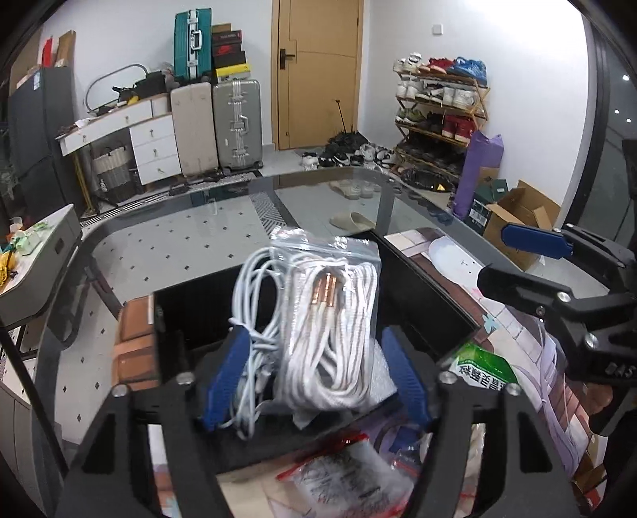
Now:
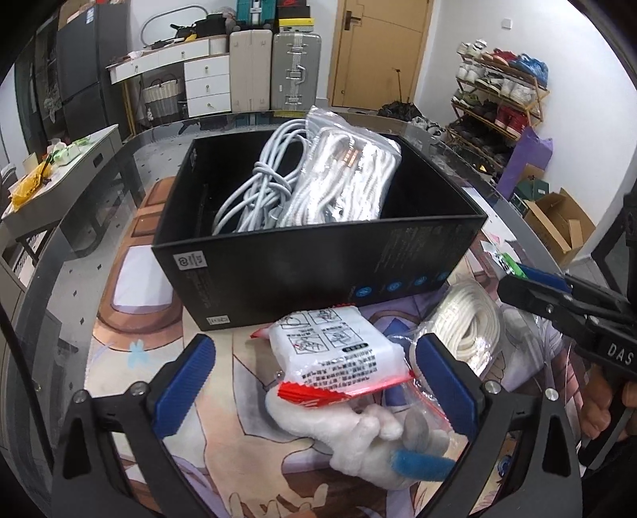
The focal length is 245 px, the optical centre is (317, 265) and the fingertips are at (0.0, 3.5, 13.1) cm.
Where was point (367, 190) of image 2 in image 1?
[356, 332]
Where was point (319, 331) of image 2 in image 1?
[337, 480]
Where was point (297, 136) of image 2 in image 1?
[268, 271]
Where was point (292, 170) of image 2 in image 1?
[271, 317]
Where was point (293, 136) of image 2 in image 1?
[263, 272]
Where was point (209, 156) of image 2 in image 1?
[176, 305]
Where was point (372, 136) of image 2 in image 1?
[346, 247]
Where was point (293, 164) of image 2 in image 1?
[270, 305]
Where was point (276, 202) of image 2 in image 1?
[265, 361]
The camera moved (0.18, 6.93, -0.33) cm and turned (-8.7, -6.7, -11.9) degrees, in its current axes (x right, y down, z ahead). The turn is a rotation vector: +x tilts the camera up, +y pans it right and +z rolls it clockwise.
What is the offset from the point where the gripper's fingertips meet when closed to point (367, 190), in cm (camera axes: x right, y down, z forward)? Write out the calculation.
In image 1: (356, 332)
Lens distortion: small
With the camera's turn undone = (356, 332) rotated by (8.7, 6.7, 11.9) degrees = (373, 304)
Shift in y = 304 - 190 = 114 px
Pixels from centre = 304 - 265 = 39 px
Depth = (focal length * move down - pixels from centre * move ahead) / shift = (245 * 6.93 - 39 * (-0.33)) / 114 = (1697.85 - (-12.87)) / 114 = 1710.72 / 114 = 15.0 cm
Right of the camera: about 3.2 cm
Down from the camera: about -4.8 cm
From the fingertips = (right, down, depth) - fingertips = (3.2, -4.8, 15.0) - (0.0, 3.5, 13.1) = (3.2, -8.3, 1.9) cm
Would closing now pinch that exact spot? no
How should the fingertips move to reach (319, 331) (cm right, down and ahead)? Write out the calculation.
In image 1: (337, 480)
Lens distortion: too large to triangulate
Estimated depth: about 11.2 cm
Right of the camera = (x - centre x) * depth / focal length = (319 - 317) * 11.2 / 245 = 0.1 cm
Down from the camera = (y - centre y) * depth / focal length = (331 - 265) * 11.2 / 245 = 3.0 cm
From the fingertips = (right, down, depth) - fingertips = (0.1, 3.0, 11.2) - (0.0, 3.5, 13.1) = (0.1, -0.5, -1.9) cm
Would closing now pinch that exact spot? yes
